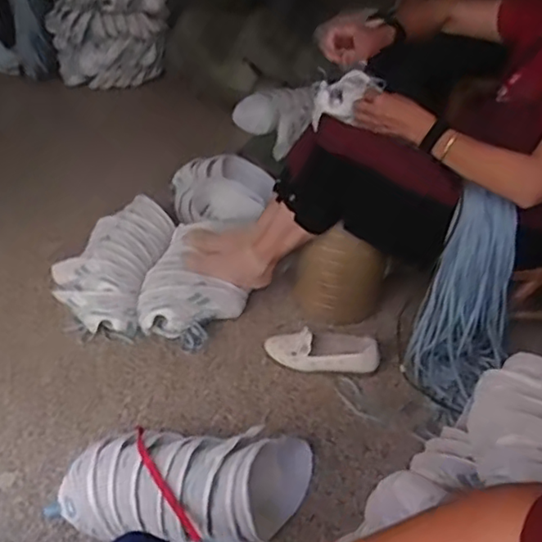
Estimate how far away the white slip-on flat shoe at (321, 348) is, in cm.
131.9
